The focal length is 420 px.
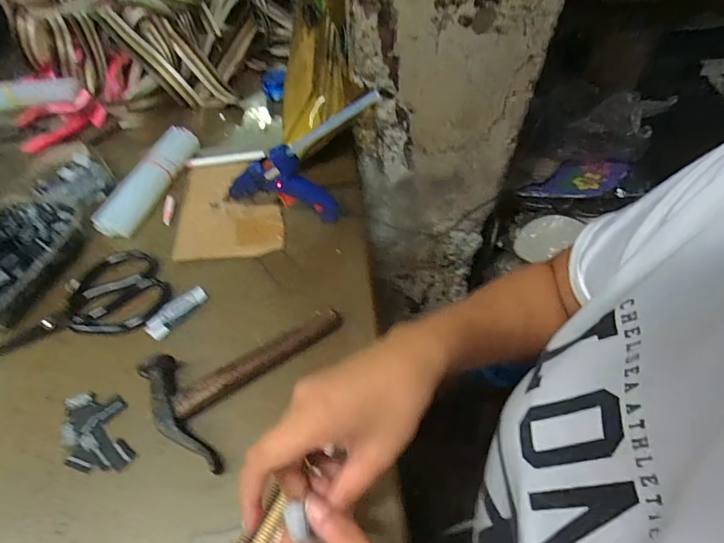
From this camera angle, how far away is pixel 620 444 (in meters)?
0.196

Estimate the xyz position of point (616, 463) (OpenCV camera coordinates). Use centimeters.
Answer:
(11.7, 8.9, 19.4)

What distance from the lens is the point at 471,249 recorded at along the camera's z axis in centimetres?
72.5

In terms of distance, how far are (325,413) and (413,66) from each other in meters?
0.388

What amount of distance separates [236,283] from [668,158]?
76.1 centimetres

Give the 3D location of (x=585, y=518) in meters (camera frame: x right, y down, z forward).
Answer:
(0.106, 0.118, 0.199)

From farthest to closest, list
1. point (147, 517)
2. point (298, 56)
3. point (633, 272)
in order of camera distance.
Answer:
point (298, 56)
point (147, 517)
point (633, 272)

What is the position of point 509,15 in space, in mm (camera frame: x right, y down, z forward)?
(144, -251, 430)

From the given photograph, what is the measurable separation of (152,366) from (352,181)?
34.1 centimetres

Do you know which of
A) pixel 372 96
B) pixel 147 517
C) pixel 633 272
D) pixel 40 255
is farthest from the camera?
pixel 40 255

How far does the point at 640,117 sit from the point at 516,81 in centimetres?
37.7

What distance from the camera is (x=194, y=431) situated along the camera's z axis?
353 mm

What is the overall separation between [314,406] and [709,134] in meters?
0.835

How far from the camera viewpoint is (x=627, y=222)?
0.292 meters

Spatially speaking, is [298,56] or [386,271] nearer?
[298,56]

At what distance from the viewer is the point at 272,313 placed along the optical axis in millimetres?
442

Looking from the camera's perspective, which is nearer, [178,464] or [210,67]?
[178,464]

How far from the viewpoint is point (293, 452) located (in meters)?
0.216

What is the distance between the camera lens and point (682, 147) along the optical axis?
29.29 inches

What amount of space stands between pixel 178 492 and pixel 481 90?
50.9 cm

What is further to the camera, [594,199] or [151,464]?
[594,199]

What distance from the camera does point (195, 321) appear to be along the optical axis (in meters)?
0.433

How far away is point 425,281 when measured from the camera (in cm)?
78.6
